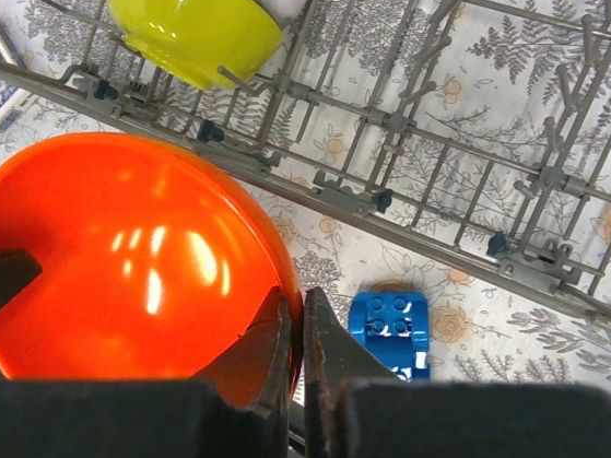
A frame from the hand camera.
Which of these is closer to the viewer: pixel (13, 168) or pixel (488, 121)? Answer in a sentence.
=> I'd say pixel (13, 168).
Camera-to-pixel (465, 236) range? Answer in a sentence.
=> I'd estimate 34.2 centimetres.
camera to pixel (574, 117) distance pls
Tell me briefly.
=> Around 32.2 centimetres.
Which of pixel (63, 294) or pixel (401, 359) is the shorter distance from the camera? Tell me briefly.
=> Pixel (63, 294).
Depth estimate for pixel (272, 75), please. Tell me briefly.
=> About 36.5 centimetres.
I want to know how far pixel (63, 294) is from pixel (13, 168). Answer in a sentence.
=> I'd say 5.3 centimetres.
What is the true 3D distance from pixel (401, 359) to pixel (488, 121)? Answer in a sentence.
=> The distance is about 17.8 centimetres.
